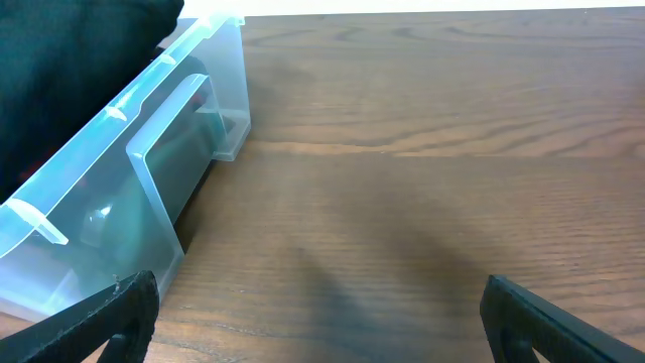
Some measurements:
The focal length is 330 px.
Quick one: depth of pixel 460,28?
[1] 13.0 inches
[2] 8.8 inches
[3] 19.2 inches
3
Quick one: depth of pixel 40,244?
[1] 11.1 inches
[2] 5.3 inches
2
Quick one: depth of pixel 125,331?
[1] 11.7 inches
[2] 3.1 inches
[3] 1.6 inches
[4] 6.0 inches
2
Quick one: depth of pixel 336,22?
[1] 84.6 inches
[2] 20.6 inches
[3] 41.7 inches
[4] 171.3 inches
2
